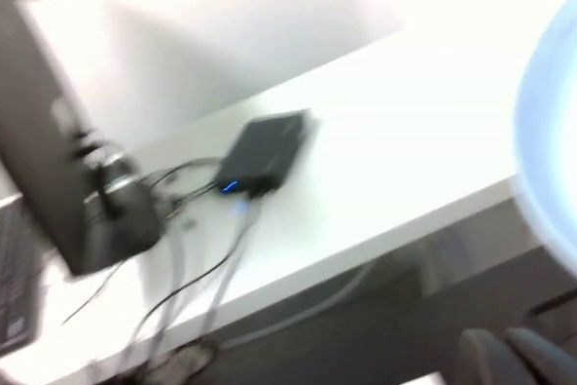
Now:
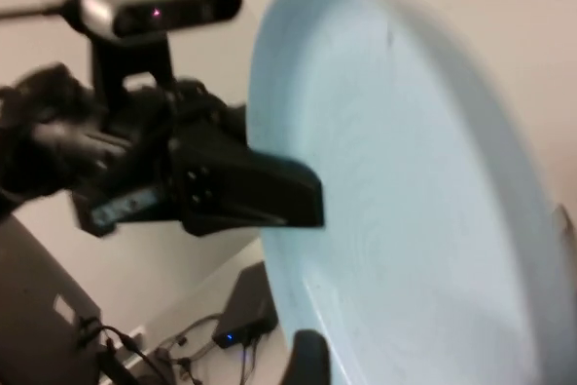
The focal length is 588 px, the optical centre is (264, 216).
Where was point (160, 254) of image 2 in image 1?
[154, 82]
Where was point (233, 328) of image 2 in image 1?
[239, 176]
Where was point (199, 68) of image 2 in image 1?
out of view
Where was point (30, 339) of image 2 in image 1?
[36, 136]
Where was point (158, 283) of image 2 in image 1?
[145, 111]
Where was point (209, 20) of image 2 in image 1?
out of view
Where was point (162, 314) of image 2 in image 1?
[150, 145]
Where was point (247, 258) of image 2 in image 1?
[255, 109]
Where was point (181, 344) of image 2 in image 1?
[169, 181]
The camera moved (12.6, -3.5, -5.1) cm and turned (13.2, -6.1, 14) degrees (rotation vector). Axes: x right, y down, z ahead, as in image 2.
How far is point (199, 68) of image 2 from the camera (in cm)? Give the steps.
Match in image 1: out of view, so can't triangulate
Estimated depth ≈ 128.4 cm
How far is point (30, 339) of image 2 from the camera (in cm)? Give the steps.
Match in image 1: (36, 136)
Lens distortion: small
Corrected for the turn = (36, 136) rotated by (-13.2, 6.1, -14) degrees = (108, 320)
Disparity in x = 108 − 30 = 78 px
Pixels from centre = 108 − 264 = -156 px
Depth = (focal length × move right − pixels from centre × move ahead) / disparity = (588 × 12.6 − (-156) × (-5.1)) / 78 = (7408.8 − 795.6) / 78 = 6613.2 / 78 = 84.8 cm
